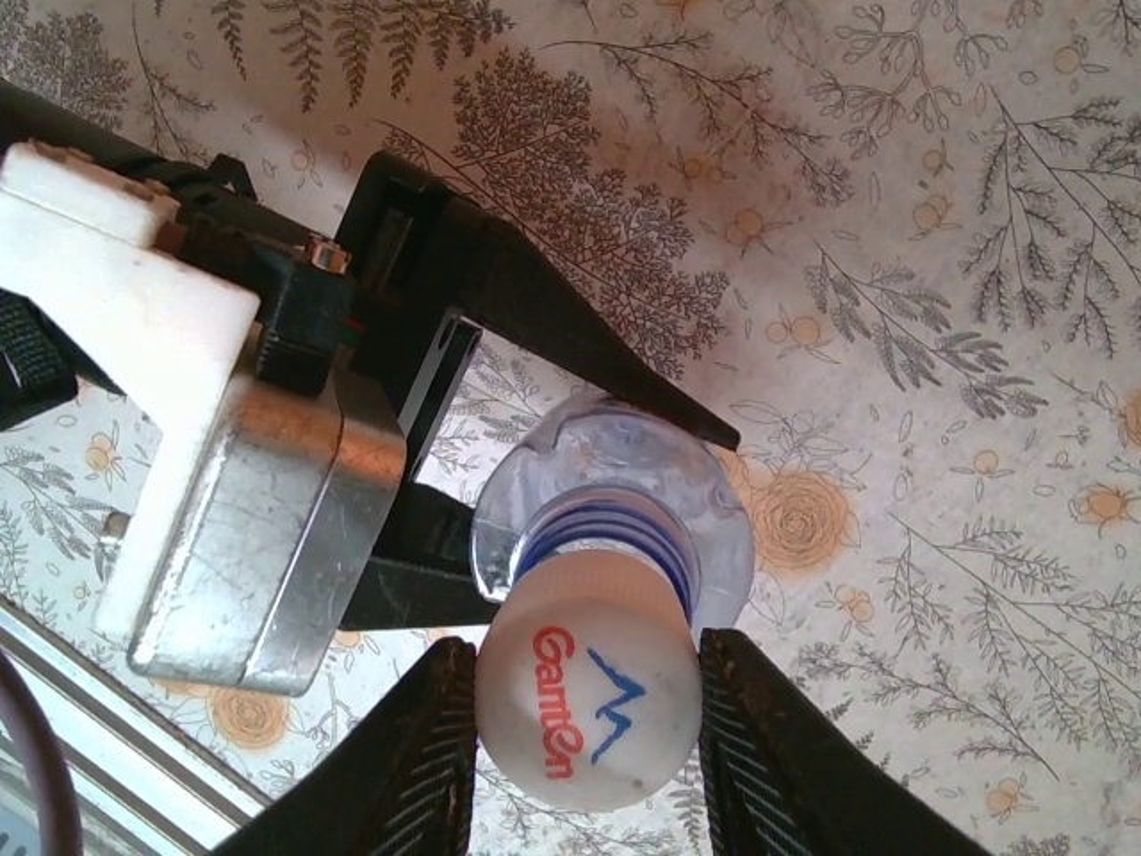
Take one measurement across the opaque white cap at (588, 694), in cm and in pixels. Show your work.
Physical size ~ 3.4 cm
Opposite edges: (588, 550), (588, 810)
Size in the image = 810 - 550 = 260 px
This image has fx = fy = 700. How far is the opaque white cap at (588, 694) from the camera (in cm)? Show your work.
Depth = focal length * physical size / size in the image = 700 * 3.4 / 260 = 9.2 cm
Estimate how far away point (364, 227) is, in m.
0.17
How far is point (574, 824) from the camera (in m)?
0.32
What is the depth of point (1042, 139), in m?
0.25
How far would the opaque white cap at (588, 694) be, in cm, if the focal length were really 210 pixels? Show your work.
Depth = focal length * physical size / size in the image = 210 * 3.4 / 260 = 2.7 cm
